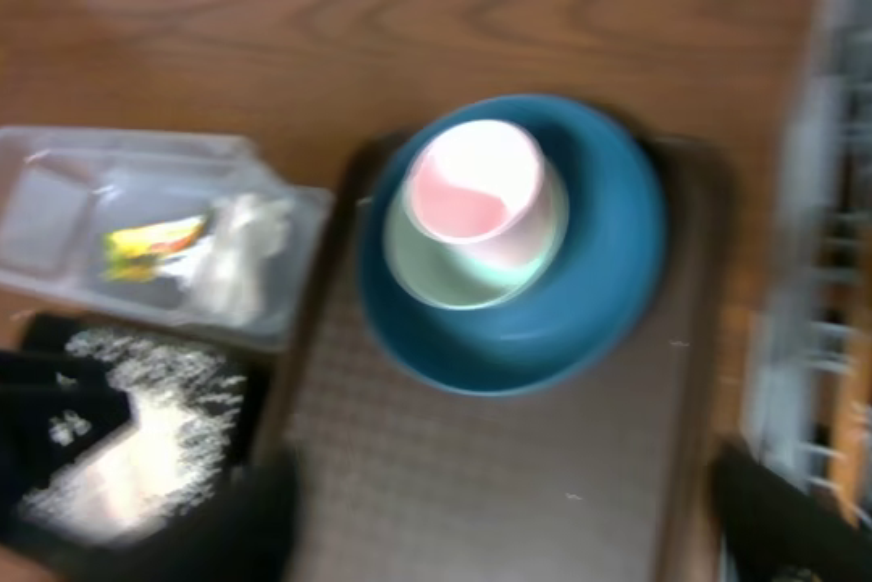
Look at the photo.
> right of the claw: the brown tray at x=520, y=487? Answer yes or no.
Yes
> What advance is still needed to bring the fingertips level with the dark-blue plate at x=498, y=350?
0.235 m
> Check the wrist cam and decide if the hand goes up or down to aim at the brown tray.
Down
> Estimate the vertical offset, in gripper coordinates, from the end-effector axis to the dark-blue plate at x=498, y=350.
Down by 0.115 m
